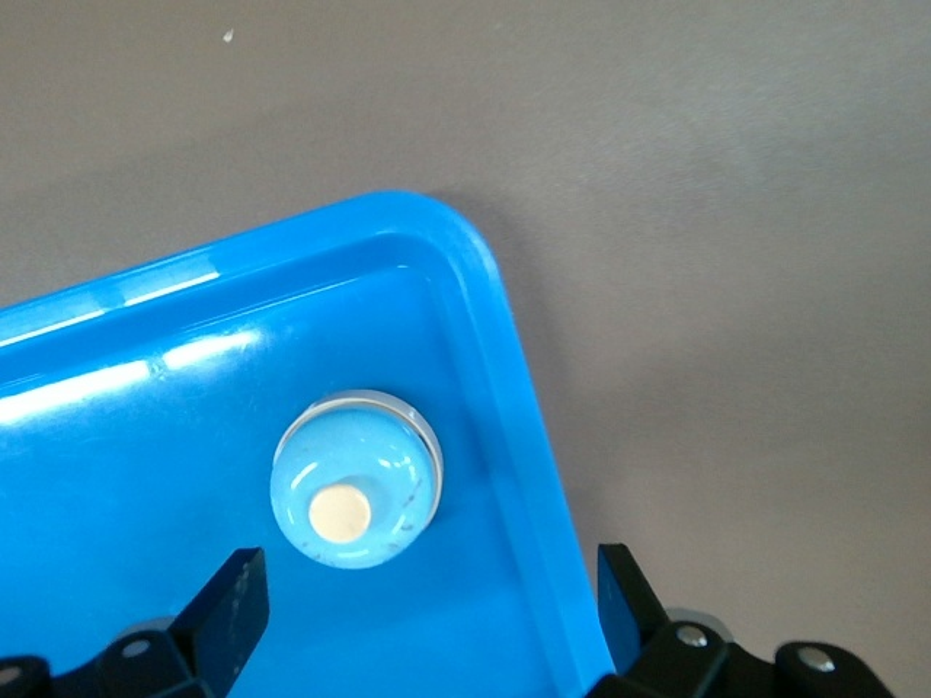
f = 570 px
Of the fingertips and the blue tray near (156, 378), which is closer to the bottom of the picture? The fingertips.
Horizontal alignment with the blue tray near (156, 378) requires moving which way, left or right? Left.
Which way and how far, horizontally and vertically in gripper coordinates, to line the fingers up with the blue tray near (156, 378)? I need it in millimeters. 112 mm left, 42 mm up.
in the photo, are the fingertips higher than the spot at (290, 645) Yes.
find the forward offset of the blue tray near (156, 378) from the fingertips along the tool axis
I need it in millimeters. 63 mm.
